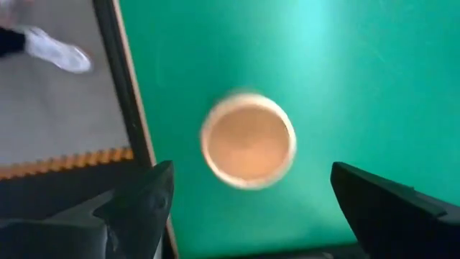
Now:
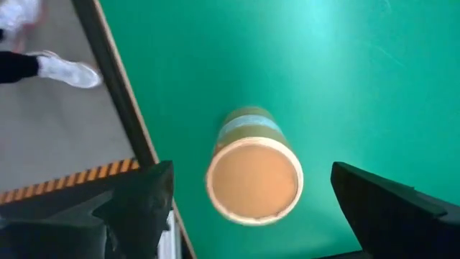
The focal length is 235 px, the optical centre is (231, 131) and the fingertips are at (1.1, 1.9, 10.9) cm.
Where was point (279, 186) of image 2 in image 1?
[271, 150]
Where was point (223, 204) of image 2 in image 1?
[215, 162]
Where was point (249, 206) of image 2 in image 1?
[238, 166]
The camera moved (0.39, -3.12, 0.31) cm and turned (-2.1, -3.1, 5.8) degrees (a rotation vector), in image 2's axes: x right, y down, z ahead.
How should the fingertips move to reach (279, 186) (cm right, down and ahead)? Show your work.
Match in image 1: (271, 150)
Lens distortion: small
Corrected for the turn = (271, 150) rotated by (2.1, 3.1, -5.8) degrees = (285, 137)
Disparity in y = 137 - 186 = -49 px
Pixels from centre = 137 - 131 = 6 px
Depth = (focal length × move down - pixels from centre × move ahead) / disparity = (235 × (-3.12) - 6 × 0.31) / (-49) = (-733.2 - 1.86) / (-49) = -735.06 / (-49) = 15.0 cm
Right of the camera = (x - centre x) × depth / focal length = (279 - 231) × 15.0 / 235 = 3.1 cm
Down from the camera = (y - centre y) × depth / focal length = (186 - 131) × 15.0 / 235 = 3.5 cm
Offset = (right, down, depth) - fingertips = (3.1, 3.5, 15.0) - (1.1, 1.9, 10.9) = (2.0, 1.6, 4.1) cm
If I closed now, would that point be between the fingertips? no
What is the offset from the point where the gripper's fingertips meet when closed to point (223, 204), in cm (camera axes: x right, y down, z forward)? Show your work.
Match in image 1: (215, 162)
Lens distortion: small
Corrected for the turn = (215, 162) rotated by (2.1, 3.1, -5.8) degrees = (231, 154)
Disparity in y = 154 - 204 = -50 px
Pixels from centre = 154 - 131 = 23 px
Depth = (focal length × move down - pixels from centre × move ahead) / disparity = (235 × (-3.12) - 23 × 0.31) / (-50) = (-733.2 - 7.13) / (-50) = -740.33 / (-50) = 14.8 cm
Right of the camera = (x - centre x) × depth / focal length = (223 - 231) × 14.8 / 235 = -0.5 cm
Down from the camera = (y - centre y) × depth / focal length = (204 - 131) × 14.8 / 235 = 4.6 cm
Offset = (right, down, depth) - fingertips = (-0.5, 4.6, 14.8) - (1.1, 1.9, 10.9) = (-1.6, 2.7, 3.9) cm
If I closed now, would that point be between the fingertips? no
